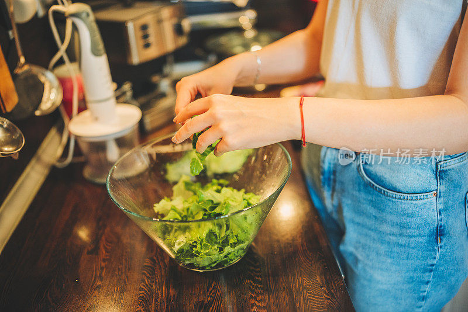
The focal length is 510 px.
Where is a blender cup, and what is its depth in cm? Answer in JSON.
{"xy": [105, 139], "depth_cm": 91.8}
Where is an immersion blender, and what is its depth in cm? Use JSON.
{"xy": [102, 106], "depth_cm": 92.2}
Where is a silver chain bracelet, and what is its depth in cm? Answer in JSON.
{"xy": [258, 67], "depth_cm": 87.5}
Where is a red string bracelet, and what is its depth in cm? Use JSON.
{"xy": [302, 120], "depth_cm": 64.0}
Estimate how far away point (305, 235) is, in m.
0.782
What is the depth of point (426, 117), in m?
0.644
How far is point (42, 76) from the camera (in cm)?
87.1
